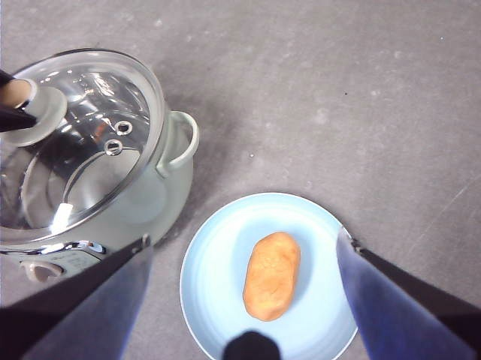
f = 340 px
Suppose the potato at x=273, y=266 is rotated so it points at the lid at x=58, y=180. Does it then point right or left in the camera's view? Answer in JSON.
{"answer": "left"}
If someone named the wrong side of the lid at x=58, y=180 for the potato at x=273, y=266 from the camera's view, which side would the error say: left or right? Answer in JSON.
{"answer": "left"}
